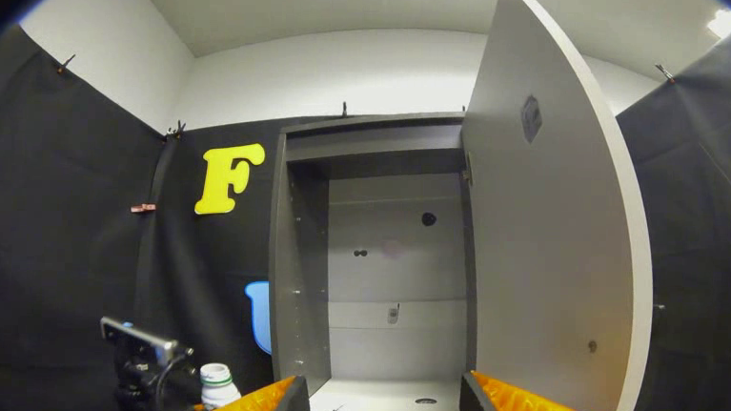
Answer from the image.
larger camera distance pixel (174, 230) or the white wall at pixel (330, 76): the white wall at pixel (330, 76)
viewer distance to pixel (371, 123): 20 in
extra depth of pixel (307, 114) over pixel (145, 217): 11 in
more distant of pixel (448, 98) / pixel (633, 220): pixel (448, 98)
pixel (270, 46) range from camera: 54 in
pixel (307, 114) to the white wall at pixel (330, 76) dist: 11 in
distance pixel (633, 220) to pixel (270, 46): 67 in
